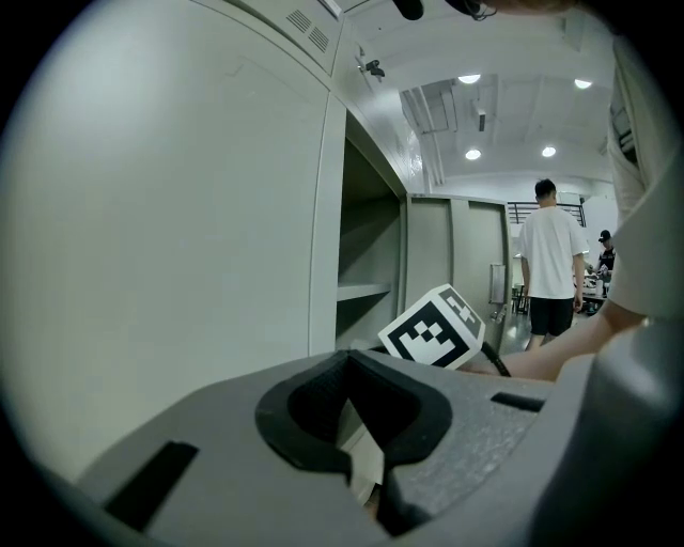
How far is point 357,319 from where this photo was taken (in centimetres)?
45.9

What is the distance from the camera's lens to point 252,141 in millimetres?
69

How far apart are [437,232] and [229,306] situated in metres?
0.391

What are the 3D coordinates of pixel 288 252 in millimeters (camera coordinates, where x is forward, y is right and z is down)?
(95, -33, -12)

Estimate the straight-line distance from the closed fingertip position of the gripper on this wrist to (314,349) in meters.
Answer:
0.031

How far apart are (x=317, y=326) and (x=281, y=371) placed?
0.045 metres

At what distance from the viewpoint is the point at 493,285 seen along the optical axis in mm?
294

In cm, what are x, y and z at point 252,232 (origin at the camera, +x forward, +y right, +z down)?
(7.6, -4.7, -2.1)

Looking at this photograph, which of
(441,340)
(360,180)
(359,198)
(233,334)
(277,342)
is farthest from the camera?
(359,198)

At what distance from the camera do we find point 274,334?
0.088m

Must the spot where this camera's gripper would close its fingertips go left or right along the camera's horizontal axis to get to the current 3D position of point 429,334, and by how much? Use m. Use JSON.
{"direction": "right", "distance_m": 0.064}

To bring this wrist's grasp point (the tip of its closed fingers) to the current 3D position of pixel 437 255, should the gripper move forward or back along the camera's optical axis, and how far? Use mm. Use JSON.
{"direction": "forward", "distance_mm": 223}

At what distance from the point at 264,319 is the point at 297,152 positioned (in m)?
0.111

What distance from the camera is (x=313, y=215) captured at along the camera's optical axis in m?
0.110

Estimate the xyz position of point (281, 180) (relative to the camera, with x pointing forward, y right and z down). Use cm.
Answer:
(8.7, -3.7, -5.6)

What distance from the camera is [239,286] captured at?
0.237 feet

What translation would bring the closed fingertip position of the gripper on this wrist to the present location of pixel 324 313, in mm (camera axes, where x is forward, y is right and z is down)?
(14, -22, -21)

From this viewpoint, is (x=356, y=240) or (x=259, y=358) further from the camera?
(x=356, y=240)

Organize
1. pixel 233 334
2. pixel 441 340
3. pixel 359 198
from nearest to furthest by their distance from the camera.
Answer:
pixel 233 334 → pixel 441 340 → pixel 359 198

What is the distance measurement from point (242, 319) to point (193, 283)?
30 mm

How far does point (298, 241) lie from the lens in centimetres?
10.1

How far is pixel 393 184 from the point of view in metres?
0.295

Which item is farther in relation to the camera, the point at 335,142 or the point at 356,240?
the point at 356,240

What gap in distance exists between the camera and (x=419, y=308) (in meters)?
0.131

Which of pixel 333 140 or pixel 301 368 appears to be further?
pixel 333 140

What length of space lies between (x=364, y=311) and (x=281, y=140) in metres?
0.424

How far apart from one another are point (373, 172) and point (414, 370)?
32.5cm
